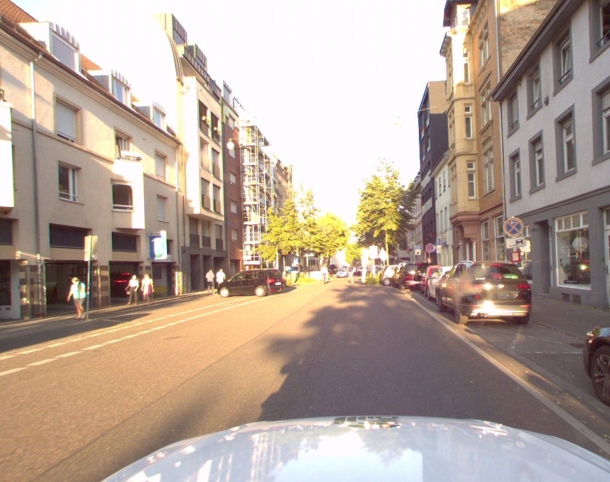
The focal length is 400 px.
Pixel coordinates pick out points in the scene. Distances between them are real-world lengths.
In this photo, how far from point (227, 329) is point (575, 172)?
11.9 m

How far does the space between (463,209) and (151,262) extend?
1917 cm

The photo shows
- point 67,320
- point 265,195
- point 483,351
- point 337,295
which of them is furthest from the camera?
point 265,195

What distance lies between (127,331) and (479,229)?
772 inches

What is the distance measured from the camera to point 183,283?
29.6 meters

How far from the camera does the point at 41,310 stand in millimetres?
17234

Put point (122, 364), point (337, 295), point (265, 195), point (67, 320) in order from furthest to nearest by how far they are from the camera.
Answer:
point (265, 195) > point (337, 295) > point (67, 320) > point (122, 364)

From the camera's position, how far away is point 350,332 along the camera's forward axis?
9.14 meters

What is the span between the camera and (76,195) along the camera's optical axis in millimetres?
20261

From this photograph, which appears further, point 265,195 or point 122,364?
point 265,195

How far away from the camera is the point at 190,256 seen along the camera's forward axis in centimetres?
3091

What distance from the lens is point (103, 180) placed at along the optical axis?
2186 cm

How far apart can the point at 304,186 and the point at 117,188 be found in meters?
23.3

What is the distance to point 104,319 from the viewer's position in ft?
54.2

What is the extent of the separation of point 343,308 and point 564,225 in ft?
27.8

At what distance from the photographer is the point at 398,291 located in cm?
2301

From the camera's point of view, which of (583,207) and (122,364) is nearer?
(122,364)

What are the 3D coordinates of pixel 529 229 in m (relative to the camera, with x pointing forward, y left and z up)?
(16.14, -9.77, 0.51)

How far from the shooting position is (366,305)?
15488mm

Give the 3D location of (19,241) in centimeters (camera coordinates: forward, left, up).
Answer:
(1676, 1057, -9)

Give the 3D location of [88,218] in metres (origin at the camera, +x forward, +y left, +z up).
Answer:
(20.49, 9.95, 1.00)

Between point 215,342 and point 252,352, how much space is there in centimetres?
159
